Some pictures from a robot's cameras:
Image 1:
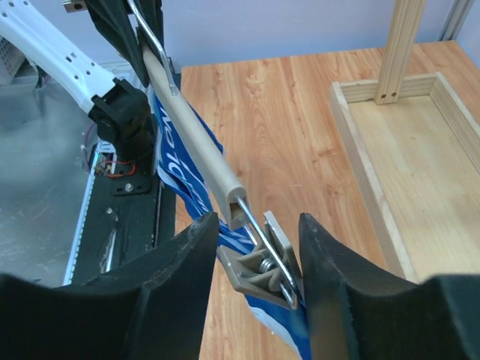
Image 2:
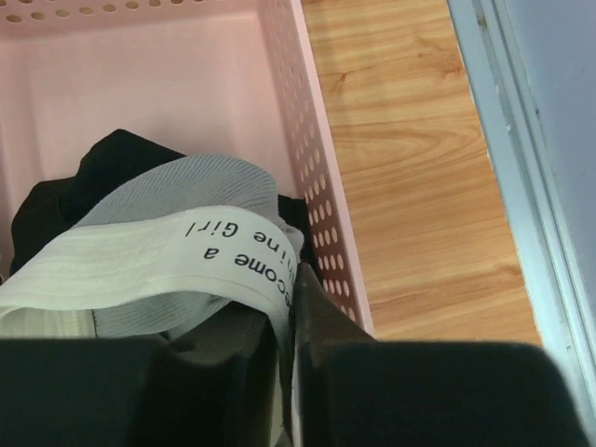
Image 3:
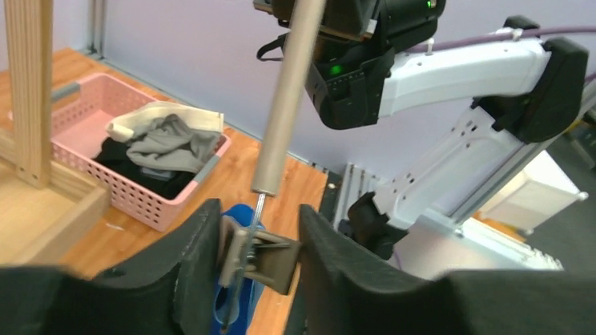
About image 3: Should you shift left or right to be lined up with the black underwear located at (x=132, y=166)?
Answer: left
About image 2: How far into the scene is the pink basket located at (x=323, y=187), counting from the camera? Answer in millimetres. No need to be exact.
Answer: 221
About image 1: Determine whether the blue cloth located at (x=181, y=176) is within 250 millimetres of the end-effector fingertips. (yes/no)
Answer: yes
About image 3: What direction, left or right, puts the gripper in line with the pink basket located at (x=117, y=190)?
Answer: left
